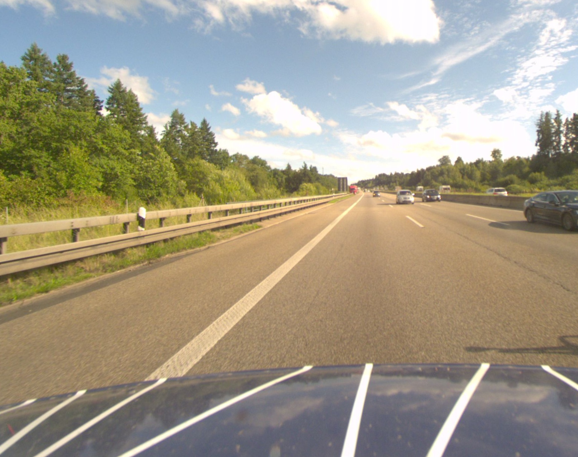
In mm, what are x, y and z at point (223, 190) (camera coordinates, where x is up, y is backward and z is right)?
(4909, -46281, -7497)

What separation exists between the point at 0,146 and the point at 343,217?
145 ft

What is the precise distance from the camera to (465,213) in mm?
19692

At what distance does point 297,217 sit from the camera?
22.0 meters

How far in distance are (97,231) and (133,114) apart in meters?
82.3

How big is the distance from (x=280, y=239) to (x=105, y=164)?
39.1 metres

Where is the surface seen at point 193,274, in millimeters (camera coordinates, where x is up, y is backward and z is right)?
(-938, -8223, -1882)

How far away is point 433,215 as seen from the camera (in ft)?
63.3

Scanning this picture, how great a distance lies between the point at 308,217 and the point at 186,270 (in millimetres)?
14205

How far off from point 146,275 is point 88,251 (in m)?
1.32

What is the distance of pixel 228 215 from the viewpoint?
14.4 metres

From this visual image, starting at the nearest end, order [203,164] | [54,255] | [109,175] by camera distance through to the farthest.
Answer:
1. [54,255]
2. [109,175]
3. [203,164]

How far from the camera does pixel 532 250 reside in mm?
7785

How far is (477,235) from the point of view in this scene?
10.8 meters

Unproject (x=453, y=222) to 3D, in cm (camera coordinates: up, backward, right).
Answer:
(21, -1500, 783)

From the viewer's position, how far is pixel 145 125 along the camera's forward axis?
82.8 metres

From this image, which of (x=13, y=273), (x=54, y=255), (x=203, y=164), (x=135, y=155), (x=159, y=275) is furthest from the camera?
(x=203, y=164)

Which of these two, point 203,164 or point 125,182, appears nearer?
point 125,182

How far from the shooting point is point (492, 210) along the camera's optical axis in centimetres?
2029

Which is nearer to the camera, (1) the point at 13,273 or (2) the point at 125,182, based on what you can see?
(1) the point at 13,273

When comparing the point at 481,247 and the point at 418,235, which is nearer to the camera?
the point at 481,247

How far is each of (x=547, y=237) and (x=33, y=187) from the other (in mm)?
22062

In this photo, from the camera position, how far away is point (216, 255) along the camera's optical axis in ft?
34.1
